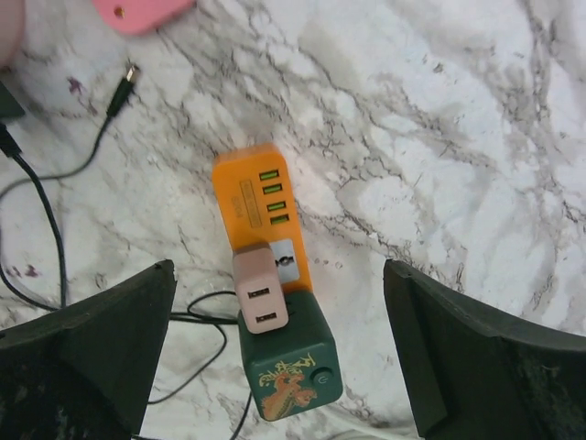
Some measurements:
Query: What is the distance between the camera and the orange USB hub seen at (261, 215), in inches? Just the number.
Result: 9.5
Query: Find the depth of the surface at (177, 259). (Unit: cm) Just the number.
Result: 27.3
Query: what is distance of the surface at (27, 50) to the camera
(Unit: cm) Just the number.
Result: 21.1
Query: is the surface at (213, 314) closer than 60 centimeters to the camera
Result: yes
